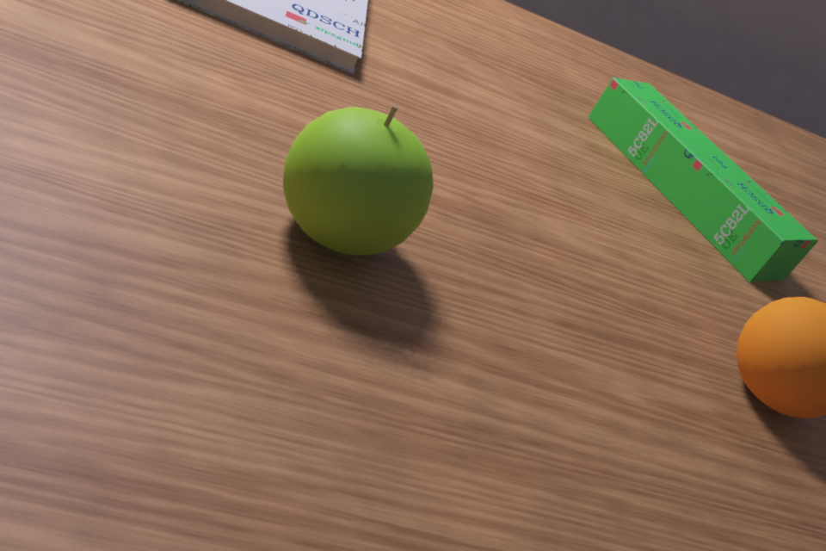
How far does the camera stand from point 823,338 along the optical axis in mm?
472

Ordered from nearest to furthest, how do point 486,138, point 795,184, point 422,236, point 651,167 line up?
point 422,236 → point 486,138 → point 651,167 → point 795,184

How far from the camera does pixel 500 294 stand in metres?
0.477

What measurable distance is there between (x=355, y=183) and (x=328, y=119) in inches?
1.43

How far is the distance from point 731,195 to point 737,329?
10.9 cm

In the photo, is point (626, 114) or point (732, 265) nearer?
point (732, 265)

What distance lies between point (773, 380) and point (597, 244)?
0.437ft

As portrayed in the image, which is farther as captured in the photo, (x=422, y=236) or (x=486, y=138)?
(x=486, y=138)

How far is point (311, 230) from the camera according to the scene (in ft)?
1.381

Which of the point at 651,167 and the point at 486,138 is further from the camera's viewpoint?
the point at 651,167

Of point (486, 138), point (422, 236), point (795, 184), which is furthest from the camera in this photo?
point (795, 184)

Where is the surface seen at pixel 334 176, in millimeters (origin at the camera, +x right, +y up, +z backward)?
(-34, 42, -403)

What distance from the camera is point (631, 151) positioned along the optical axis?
0.689m

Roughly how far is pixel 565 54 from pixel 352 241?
461 millimetres

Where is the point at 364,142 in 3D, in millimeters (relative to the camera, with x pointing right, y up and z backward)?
(-21, 57, -407)

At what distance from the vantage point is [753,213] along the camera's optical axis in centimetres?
61.5

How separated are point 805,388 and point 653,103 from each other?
11.32 inches

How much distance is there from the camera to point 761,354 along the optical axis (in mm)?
484

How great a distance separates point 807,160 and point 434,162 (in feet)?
1.604

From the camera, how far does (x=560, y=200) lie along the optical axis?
591 millimetres

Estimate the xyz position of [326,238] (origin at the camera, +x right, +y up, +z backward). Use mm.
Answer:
(-39, 16, -420)

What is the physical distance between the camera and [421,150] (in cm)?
42.6

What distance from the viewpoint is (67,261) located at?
1.188 feet
